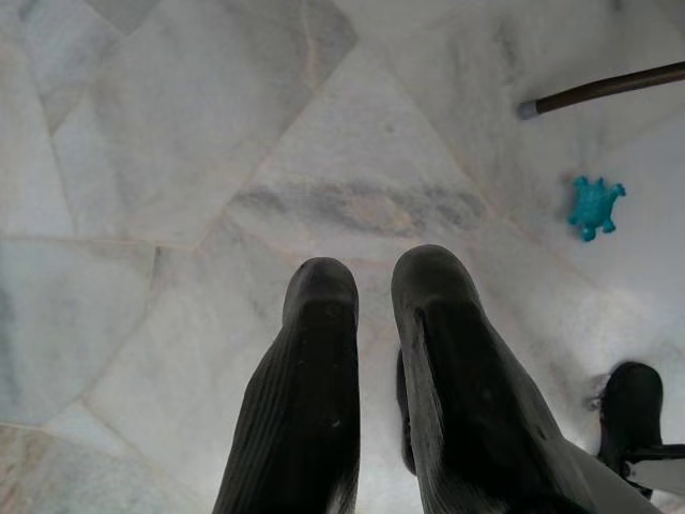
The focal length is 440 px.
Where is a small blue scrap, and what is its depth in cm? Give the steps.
Position in the image: (595, 200)
Endpoints: (592, 239), (601, 178)
Apparent size = sqrt((601 - 592)^2 + (239 - 178)^2) = 62 px
Physical size: about 8.7 cm
Depth = focal length * physical size / apparent size = 440 * 8.7 / 62 = 61.7 cm
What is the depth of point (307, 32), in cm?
69.5
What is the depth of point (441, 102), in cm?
65.8
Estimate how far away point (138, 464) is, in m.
0.669
